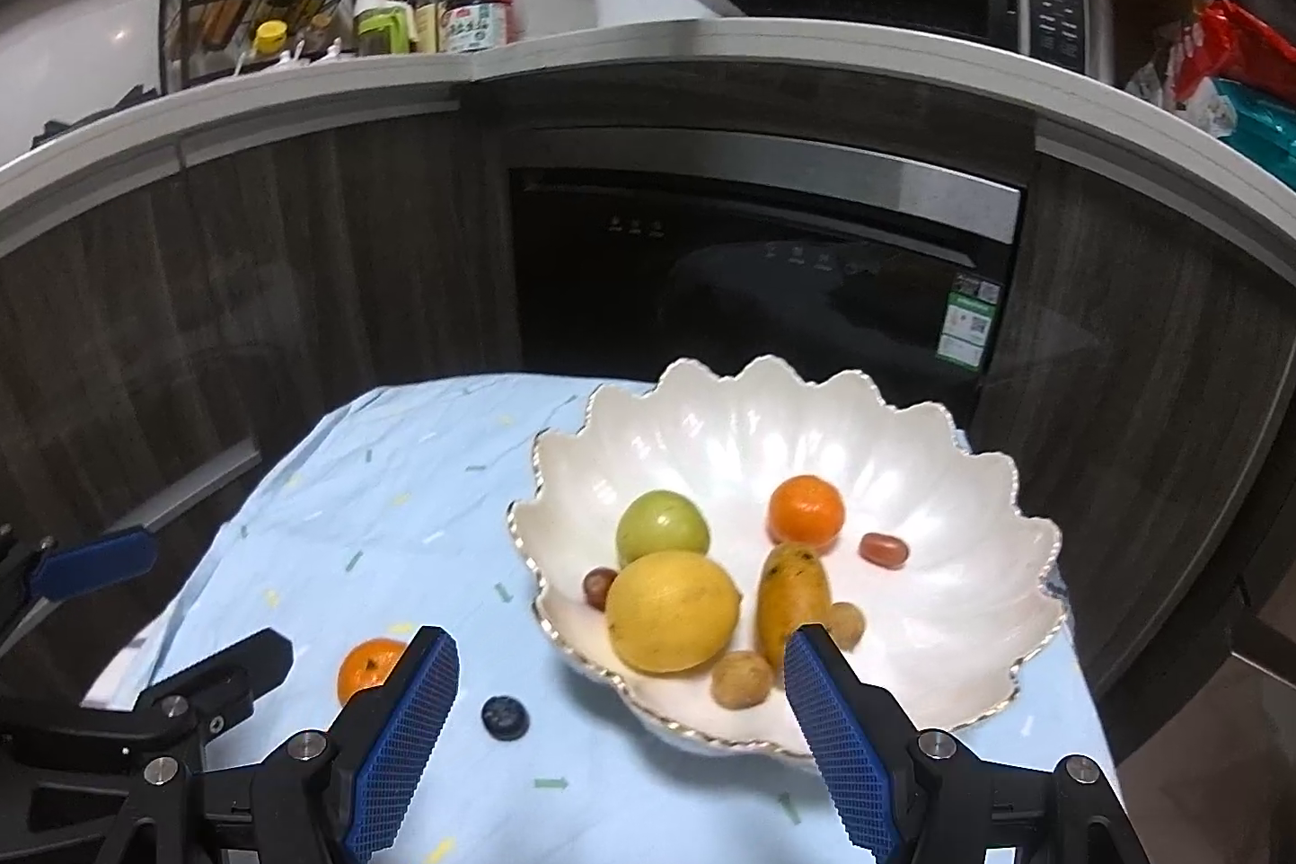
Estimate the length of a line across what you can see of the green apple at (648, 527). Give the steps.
Actual span ~ 4.5 cm
Endpoints: (615, 533), (703, 518)
Span in pixels = sqrt((703 - 615)**2 + (533 - 518)**2) = 89 px
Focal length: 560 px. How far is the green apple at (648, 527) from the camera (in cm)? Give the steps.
Distance from the camera = focal length * actual span / span in pixels = 560 * 4.5 / 89 = 28.3 cm
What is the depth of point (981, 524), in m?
0.273
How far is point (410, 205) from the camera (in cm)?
57.9
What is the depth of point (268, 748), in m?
0.207
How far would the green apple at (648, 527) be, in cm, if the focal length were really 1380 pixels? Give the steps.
Distance from the camera = focal length * actual span / span in pixels = 1380 * 4.5 / 89 = 69.8 cm
